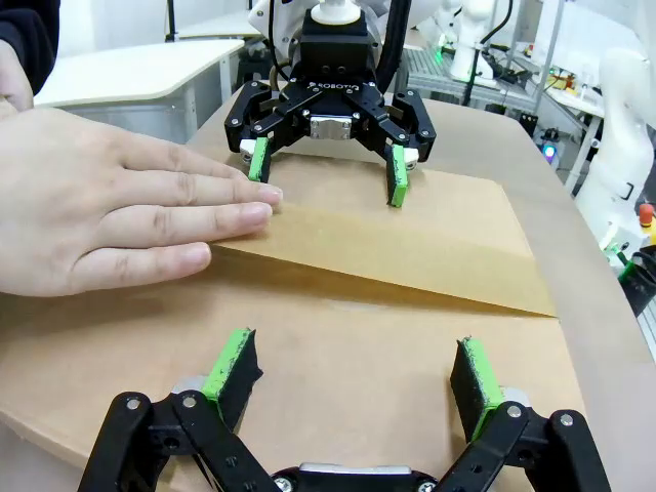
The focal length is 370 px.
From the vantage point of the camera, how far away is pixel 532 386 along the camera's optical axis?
14.6 cm

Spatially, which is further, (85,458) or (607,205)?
(607,205)

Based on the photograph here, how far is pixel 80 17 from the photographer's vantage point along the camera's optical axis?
1.099 meters

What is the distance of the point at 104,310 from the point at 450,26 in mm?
2385

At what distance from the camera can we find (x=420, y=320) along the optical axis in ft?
0.572

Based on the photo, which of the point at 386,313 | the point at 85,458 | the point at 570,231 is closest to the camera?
the point at 85,458

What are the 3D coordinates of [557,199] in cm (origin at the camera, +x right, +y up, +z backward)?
(33.9, 7.8, -47.6)

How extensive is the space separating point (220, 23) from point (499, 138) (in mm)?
1697

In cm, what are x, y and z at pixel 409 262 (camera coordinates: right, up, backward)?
(4.3, -0.6, -19.5)

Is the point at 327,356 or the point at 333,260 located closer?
the point at 327,356

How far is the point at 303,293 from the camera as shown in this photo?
183mm

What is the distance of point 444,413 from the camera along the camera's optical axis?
138 millimetres

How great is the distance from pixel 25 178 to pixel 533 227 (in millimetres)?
487

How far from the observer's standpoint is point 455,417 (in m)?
0.137

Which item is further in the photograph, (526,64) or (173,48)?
(526,64)

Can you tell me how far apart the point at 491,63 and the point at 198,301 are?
190.4cm

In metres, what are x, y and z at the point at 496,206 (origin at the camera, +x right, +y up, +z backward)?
(0.123, 0.033, -0.252)

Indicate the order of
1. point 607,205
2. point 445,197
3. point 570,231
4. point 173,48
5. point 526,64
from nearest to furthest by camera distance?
point 445,197 → point 570,231 → point 607,205 → point 173,48 → point 526,64

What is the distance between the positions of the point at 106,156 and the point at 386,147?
18.2 centimetres

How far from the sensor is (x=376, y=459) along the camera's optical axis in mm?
123

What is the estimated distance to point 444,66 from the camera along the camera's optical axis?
1606mm

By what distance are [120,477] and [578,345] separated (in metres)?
0.364

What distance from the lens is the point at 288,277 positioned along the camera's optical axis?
0.191 metres
